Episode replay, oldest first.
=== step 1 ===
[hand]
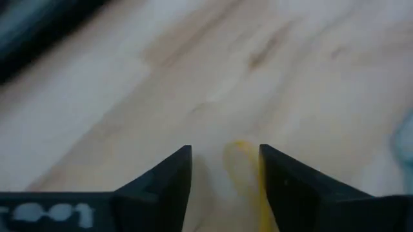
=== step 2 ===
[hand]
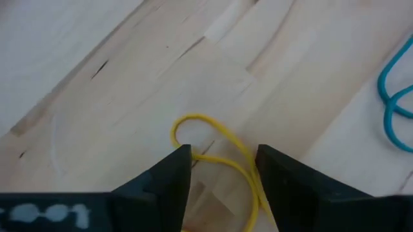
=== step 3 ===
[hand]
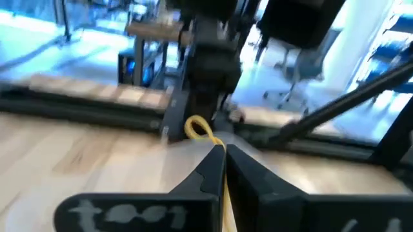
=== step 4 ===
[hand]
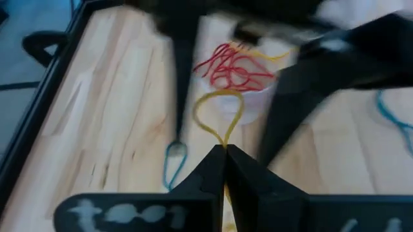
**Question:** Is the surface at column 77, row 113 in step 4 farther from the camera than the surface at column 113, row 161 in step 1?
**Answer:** yes

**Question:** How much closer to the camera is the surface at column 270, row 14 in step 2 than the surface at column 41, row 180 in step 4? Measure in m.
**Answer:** 0.175 m

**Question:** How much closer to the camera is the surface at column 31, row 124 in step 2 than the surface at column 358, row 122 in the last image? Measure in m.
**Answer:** 0.111 m

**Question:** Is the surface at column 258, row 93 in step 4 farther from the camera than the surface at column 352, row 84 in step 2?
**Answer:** yes

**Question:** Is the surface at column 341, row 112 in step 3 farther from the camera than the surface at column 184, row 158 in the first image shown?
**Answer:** yes

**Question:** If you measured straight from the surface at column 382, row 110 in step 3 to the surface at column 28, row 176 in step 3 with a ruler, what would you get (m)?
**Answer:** 3.960 m

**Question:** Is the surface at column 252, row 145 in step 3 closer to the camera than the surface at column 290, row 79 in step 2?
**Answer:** no

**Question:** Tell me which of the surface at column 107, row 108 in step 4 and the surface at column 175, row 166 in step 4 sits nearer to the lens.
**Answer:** the surface at column 175, row 166 in step 4

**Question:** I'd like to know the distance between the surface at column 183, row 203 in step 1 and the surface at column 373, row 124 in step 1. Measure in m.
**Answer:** 0.098 m

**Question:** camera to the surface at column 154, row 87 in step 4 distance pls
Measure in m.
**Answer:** 0.319 m

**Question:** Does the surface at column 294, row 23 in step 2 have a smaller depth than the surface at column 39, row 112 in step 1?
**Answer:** yes

